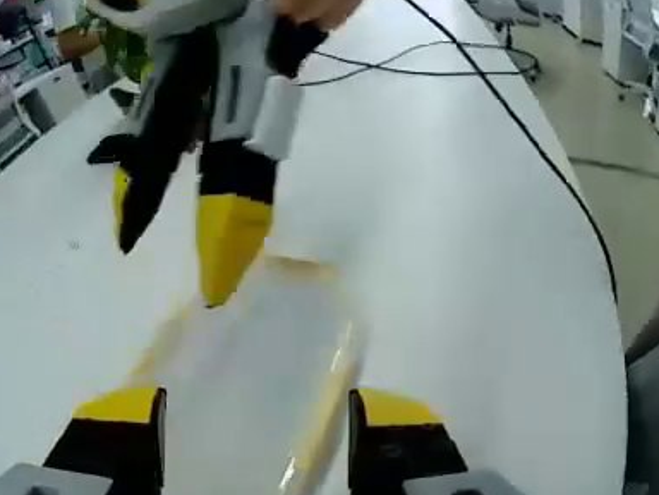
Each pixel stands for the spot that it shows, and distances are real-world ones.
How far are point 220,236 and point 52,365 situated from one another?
0.902 ft

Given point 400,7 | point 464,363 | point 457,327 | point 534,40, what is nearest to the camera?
point 464,363

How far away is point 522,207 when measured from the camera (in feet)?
1.125

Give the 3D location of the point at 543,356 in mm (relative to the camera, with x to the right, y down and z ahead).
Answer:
(166, 83, 232)

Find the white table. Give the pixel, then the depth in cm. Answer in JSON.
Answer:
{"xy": [436, 227], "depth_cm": 33.9}

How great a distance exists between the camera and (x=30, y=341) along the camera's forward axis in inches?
10.98

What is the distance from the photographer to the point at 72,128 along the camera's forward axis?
28.76 inches

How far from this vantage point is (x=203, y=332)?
28.3cm

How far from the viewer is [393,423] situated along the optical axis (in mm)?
90

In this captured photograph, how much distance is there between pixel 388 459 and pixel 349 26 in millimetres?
1126

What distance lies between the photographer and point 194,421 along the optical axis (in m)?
0.228

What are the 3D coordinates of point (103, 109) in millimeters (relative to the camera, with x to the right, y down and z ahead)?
(-589, -369, 778)

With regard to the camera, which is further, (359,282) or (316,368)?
(359,282)

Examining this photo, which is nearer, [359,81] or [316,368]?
[316,368]

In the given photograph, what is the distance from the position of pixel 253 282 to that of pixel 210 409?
0.121 m

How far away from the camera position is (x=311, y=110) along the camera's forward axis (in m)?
0.548

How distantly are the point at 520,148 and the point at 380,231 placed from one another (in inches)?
9.58

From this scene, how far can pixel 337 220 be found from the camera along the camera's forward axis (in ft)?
1.187
